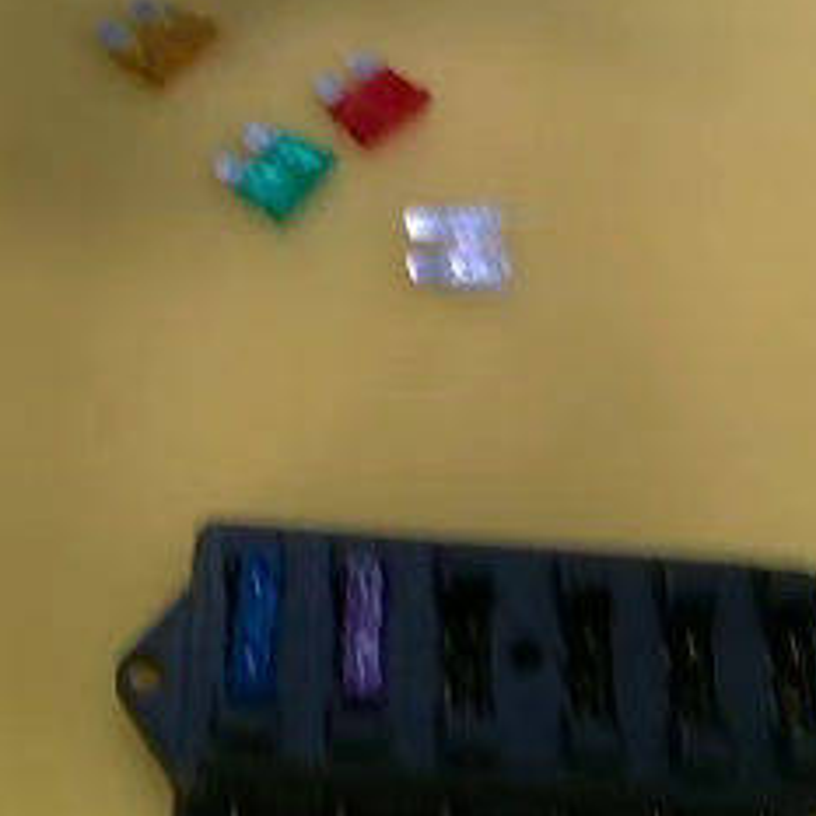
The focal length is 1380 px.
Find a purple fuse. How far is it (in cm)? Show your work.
Pixel: (358, 576)
Edge pixels: (362, 555), (362, 705)
Size in pixels = 705 - 555 = 150 px
True size ≈ 2.1 cm
Distance = focal length × true size / size in pixels = 1380 × 2.1 / 150 = 19.3 cm
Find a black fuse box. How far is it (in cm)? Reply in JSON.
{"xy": [523, 709], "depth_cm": 18.7}
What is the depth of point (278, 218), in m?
0.253
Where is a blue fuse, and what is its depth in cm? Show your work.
Pixel: (257, 597)
Edge pixels: (250, 702), (258, 552)
Size in pixels = √((258 - 250)² + (702 - 552)²) = 150 px
True size ≈ 2.1 cm
Distance = focal length × true size / size in pixels = 1380 × 2.1 / 150 = 19.3 cm
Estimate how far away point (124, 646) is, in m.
0.214
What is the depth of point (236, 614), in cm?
18.9
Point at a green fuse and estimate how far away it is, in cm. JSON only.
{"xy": [288, 166], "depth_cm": 25.4}
